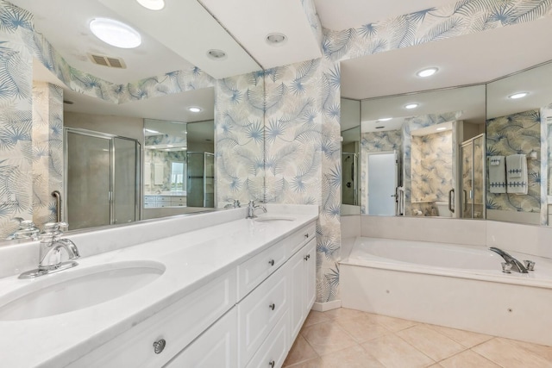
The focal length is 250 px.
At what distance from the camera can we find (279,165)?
232 cm

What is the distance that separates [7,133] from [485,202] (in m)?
3.52

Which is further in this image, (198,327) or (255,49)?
(255,49)

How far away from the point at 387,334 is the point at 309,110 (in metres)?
1.85

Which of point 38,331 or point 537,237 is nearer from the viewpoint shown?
point 38,331

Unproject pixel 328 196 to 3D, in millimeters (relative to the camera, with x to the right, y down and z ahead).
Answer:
(460, 114, 2225)

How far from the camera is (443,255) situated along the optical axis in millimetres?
2533

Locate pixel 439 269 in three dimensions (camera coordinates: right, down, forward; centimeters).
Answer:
(129, 68, 200)

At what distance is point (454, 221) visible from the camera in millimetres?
2713

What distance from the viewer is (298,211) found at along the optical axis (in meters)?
2.24

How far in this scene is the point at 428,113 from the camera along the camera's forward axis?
2.85 metres

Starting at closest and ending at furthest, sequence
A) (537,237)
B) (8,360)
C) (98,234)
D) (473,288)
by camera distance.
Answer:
(8,360) < (98,234) < (473,288) < (537,237)

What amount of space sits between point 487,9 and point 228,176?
7.26ft

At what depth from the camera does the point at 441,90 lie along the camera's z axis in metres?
2.74

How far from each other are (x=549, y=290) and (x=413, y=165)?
158cm

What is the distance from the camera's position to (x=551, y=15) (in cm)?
163

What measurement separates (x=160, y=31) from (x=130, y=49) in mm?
258

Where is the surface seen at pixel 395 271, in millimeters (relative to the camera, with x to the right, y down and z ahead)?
(975, 711, 2059)

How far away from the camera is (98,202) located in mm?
1002

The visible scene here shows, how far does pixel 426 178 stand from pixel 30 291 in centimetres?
327

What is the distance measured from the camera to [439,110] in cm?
282

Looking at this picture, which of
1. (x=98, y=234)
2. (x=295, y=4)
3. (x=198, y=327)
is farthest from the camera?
(x=295, y=4)

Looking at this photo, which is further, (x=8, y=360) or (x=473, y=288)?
(x=473, y=288)
